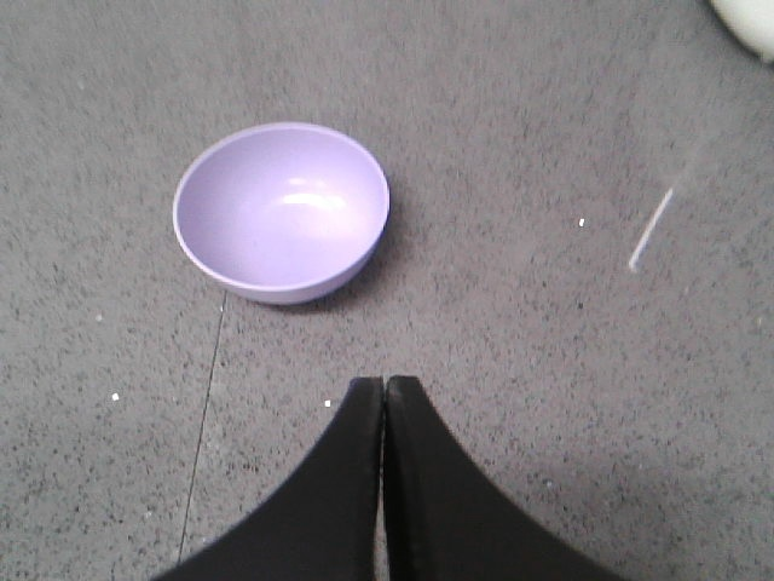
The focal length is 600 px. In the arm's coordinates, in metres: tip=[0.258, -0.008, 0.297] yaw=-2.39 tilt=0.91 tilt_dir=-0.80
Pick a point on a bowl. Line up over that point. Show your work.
Bowl: pixel (281, 211)
Spot straight below the gripper: (379, 552)
Offset right in the picture ≈ -0.072 m
Offset up in the picture ≈ 0.217 m
Picture right, in the arm's axes = (cos(yaw), sin(yaw)) = (cos(-2.39), sin(-2.39)) = (-0.731, -0.683)
Picture up, in the arm's axes = (-sin(yaw), cos(yaw)) = (0.683, -0.731)
Move = offset right · picture right + offset up · picture up = -0.072 · (-0.731, -0.683) + 0.217 · (0.683, -0.731) = (0.201, -0.109) m
Target = tip + move = (0.258, -0.008) + (0.201, -0.109) = (0.459, -0.117) m
Distance to move = √(0.201² + (-0.109)²) = 0.229 m
Lined up to begin with (within 0.02 m)? 0.229 ≥ 0.02, so no
